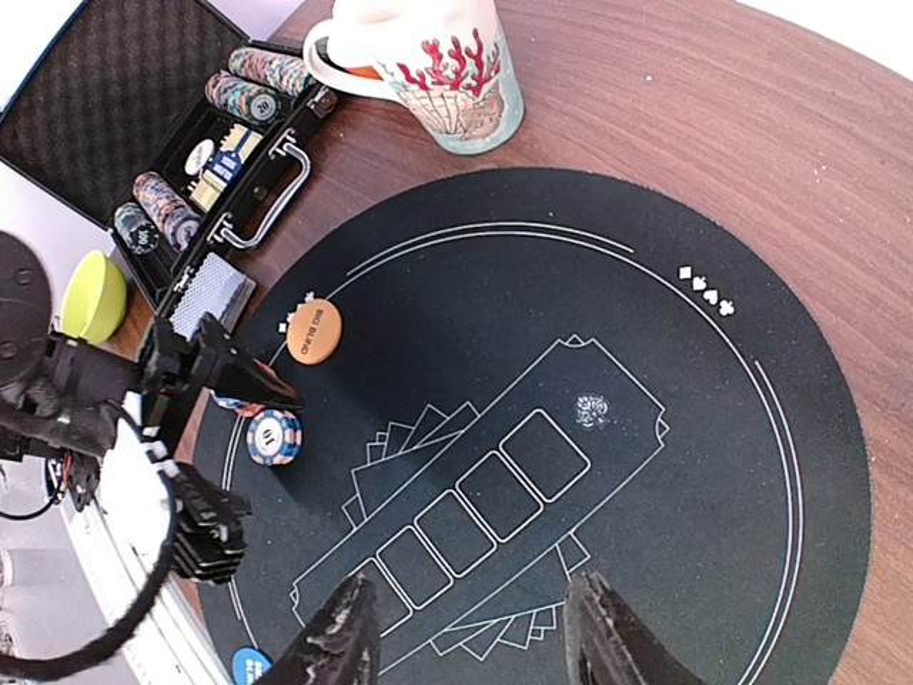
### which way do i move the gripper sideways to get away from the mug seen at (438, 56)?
right

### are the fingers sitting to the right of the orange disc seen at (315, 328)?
yes

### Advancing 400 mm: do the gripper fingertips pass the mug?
yes

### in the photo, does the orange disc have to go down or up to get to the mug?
up

